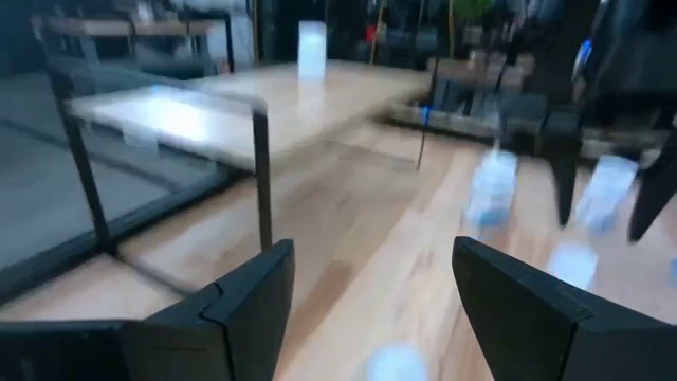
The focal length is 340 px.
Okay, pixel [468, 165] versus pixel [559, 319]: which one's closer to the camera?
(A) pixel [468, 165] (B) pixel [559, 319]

(B)

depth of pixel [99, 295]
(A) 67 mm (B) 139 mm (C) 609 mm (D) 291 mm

(D)

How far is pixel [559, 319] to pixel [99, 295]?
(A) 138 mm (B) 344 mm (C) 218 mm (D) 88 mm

(B)

